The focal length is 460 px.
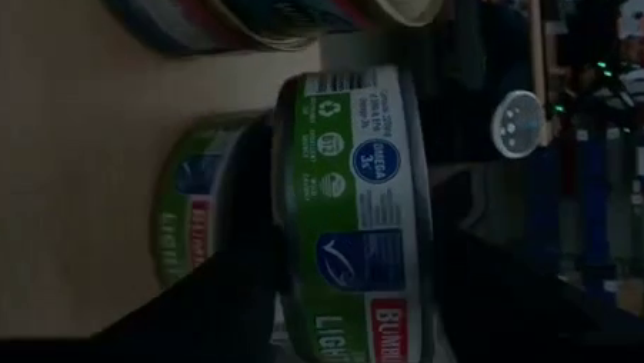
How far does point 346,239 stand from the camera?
9.6 cm

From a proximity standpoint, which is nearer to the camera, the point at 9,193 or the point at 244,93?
the point at 9,193

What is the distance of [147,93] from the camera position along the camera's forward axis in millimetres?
147

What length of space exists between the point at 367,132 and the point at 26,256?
0.092 m

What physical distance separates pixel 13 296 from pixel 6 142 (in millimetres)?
38

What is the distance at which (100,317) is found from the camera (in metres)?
0.134

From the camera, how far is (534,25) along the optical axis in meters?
1.987

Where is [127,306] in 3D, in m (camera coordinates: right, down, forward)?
(-0.059, 0.038, 0.142)

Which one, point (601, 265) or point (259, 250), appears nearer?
point (259, 250)

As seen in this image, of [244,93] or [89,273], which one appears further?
[244,93]

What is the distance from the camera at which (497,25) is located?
231.1cm

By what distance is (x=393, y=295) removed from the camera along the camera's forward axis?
3.83 inches

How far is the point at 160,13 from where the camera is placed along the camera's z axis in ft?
0.422

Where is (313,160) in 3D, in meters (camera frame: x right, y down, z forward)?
(-0.002, -0.004, 0.099)

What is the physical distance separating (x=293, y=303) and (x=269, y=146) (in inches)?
2.38

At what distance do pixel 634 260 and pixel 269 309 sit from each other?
181.38 inches

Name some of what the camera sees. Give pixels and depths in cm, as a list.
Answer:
- green-labelled tin [353, 219]: 9.6 cm

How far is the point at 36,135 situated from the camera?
118 mm
